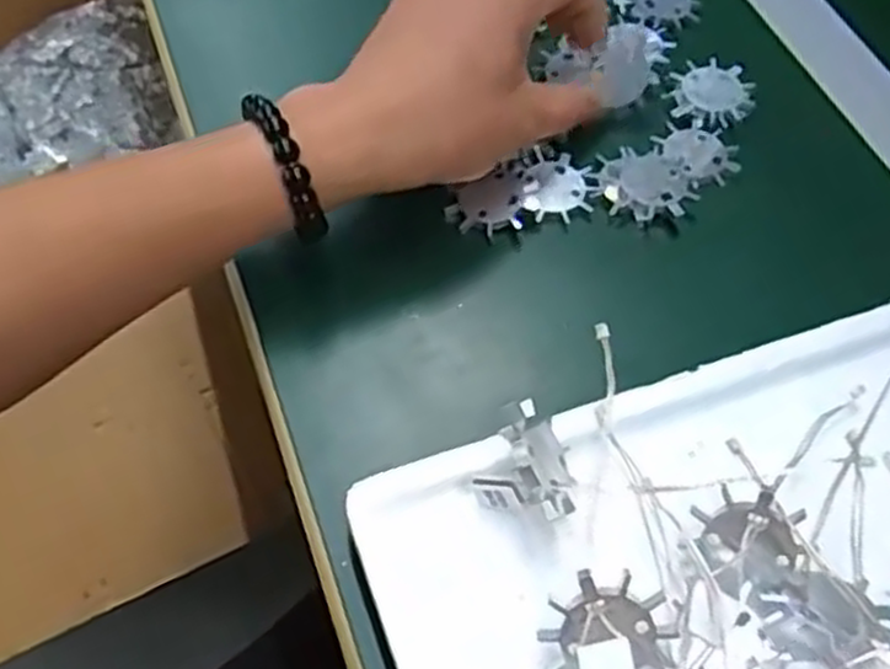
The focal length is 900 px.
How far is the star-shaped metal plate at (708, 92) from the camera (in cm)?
42.6
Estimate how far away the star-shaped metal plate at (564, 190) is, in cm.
39.7
